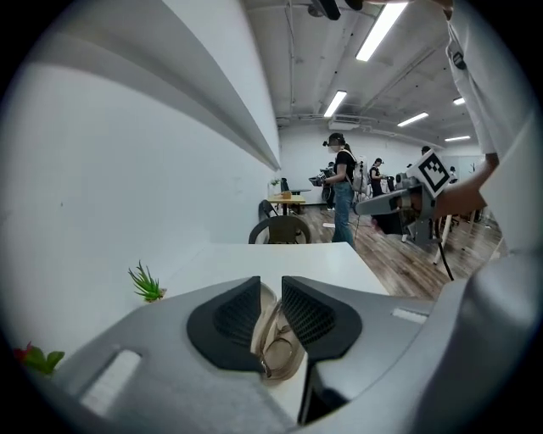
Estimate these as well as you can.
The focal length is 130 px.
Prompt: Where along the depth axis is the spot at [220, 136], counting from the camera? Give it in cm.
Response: 66.3 centimetres

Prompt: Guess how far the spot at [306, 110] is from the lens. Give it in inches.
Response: 130.1 inches

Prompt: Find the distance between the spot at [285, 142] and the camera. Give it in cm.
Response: 442.9 centimetres

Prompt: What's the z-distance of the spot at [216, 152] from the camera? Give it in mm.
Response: 639 millimetres

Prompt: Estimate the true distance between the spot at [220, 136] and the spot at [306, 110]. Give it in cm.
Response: 411.4 centimetres

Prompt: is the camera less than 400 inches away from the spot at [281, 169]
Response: yes

